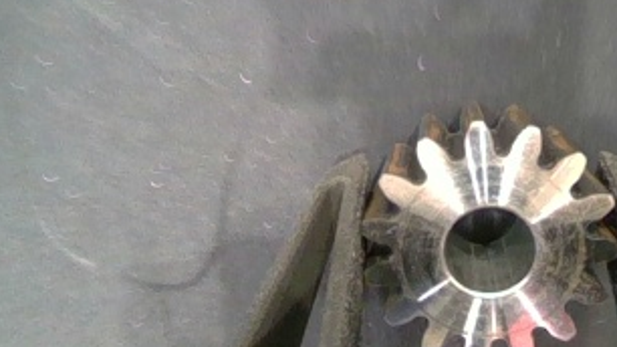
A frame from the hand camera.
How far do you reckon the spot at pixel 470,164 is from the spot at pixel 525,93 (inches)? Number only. 1.1
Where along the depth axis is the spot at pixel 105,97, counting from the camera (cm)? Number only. 13.6
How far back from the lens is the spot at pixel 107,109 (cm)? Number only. 13.7
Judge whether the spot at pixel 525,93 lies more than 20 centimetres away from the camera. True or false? false
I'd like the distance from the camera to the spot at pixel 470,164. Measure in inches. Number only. 3.9
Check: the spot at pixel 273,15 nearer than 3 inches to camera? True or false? false
